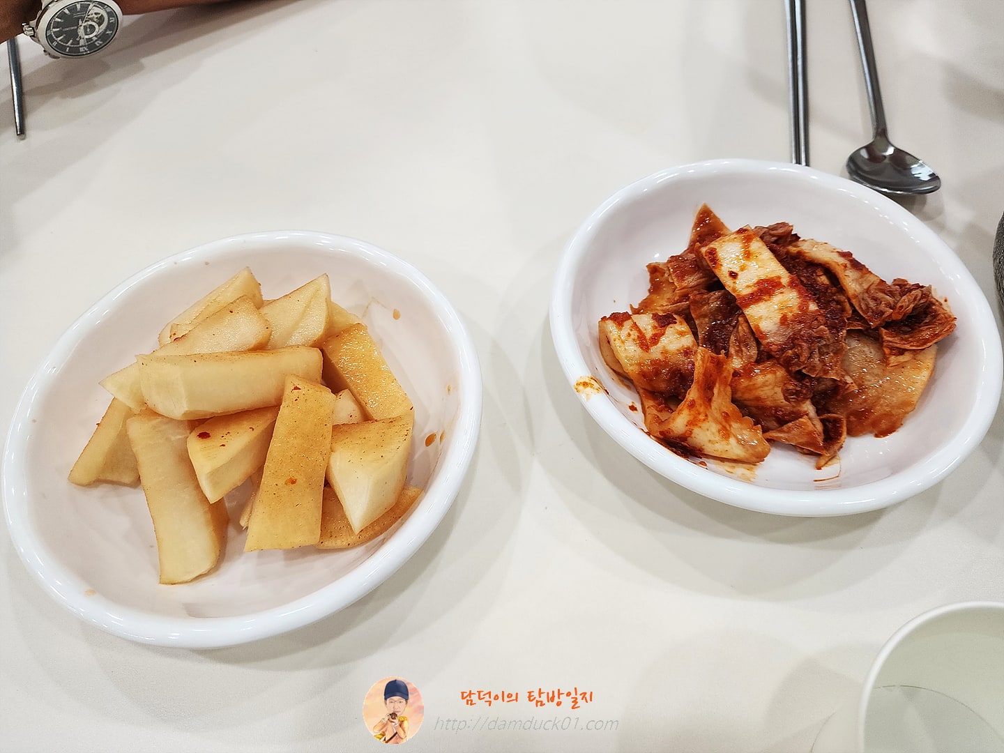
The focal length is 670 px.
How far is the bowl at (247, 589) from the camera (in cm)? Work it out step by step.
Endpoints: (6, 441), (475, 438)
Actual size ≈ 17.1 cm
Size in the image = √((475 - 6)² + (441 - 438)²) = 469 px
Depth = focal length · actual size / size in the image = 670 · 17.1 / 469 = 24.4 cm
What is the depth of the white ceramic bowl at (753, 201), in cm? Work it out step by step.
Endpoints: (551, 331), (998, 334)
Actual size ≈ 17.3 cm
Size in the image = √((998 - 551)² + (334 - 331)²) = 447 px
Depth = focal length · actual size / size in the image = 670 · 17.3 / 447 = 25.9 cm
